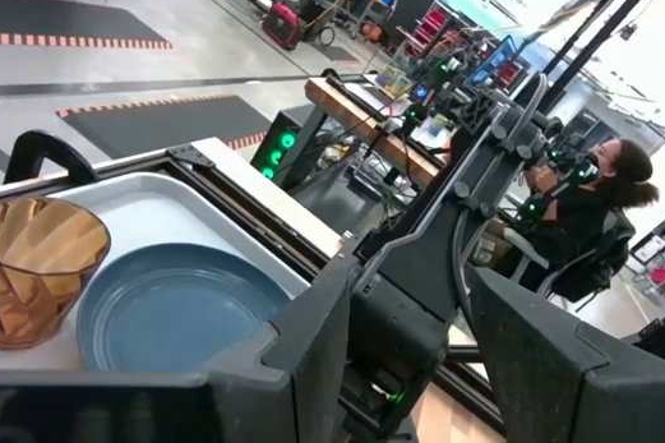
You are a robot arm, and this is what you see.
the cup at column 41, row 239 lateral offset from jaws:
Left by 30.5 centimeters.
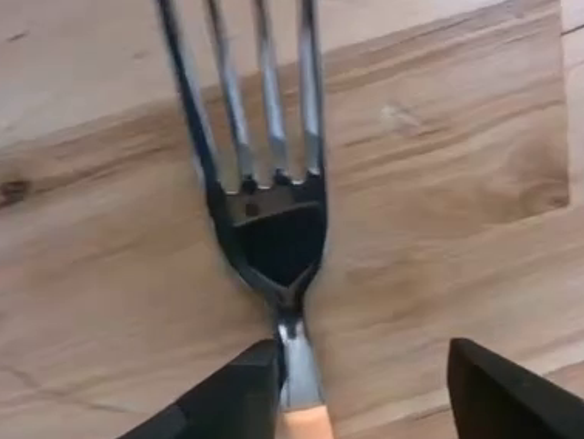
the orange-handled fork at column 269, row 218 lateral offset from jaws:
Left by 2.1 centimeters.
